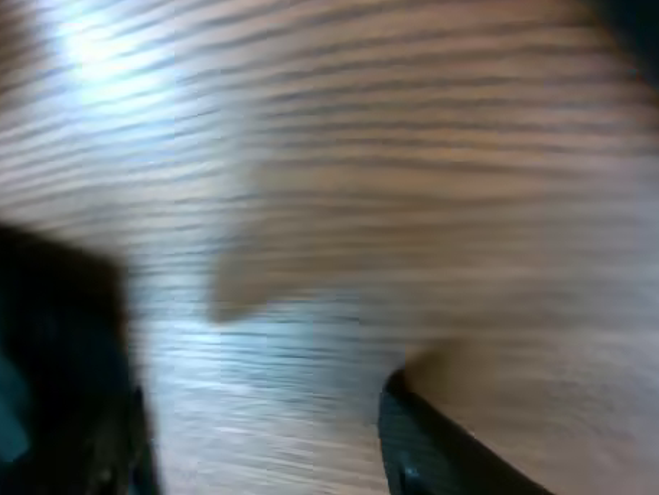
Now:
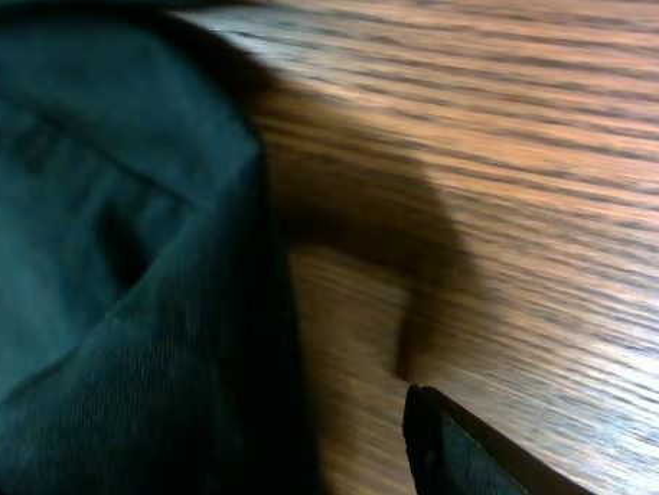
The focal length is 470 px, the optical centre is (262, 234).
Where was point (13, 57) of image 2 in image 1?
out of view
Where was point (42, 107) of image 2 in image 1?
out of view
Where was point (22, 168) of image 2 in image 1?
out of view
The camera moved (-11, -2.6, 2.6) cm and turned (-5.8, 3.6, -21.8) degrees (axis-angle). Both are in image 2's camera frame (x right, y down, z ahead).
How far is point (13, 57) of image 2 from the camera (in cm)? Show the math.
In image 1: out of view, so can't triangulate
Depth ≈ 11.6 cm
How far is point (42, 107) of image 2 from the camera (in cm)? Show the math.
In image 1: out of view, so can't triangulate
Depth ≈ 11.9 cm
